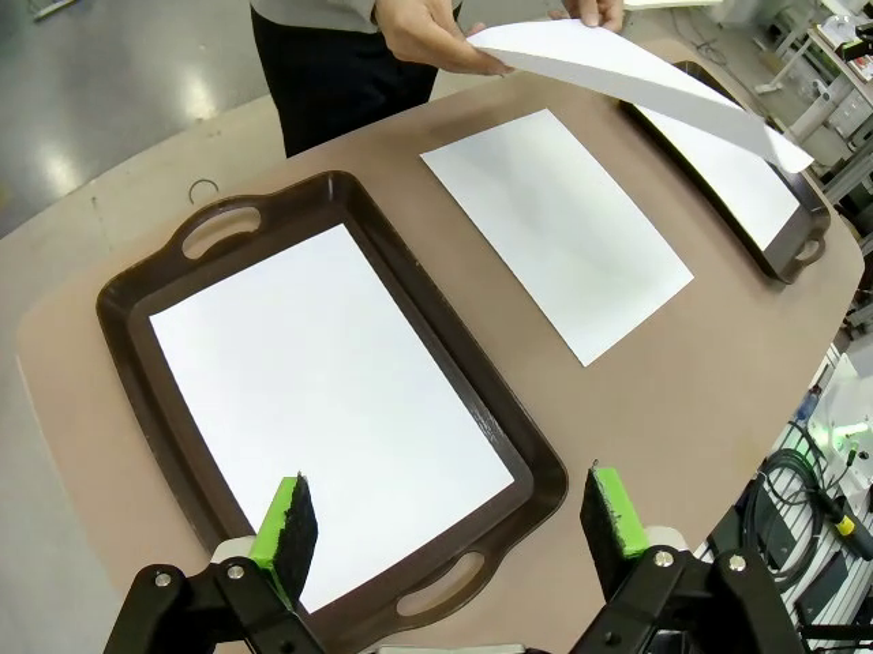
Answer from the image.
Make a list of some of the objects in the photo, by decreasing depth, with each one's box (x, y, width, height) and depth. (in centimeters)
black coiled cable: [742, 448, 82, 143], 64.2 cm
brown plastic tray: [621, 61, 210, 222], 62.1 cm
brown plastic tray: [97, 172, 470, 481], 47.3 cm

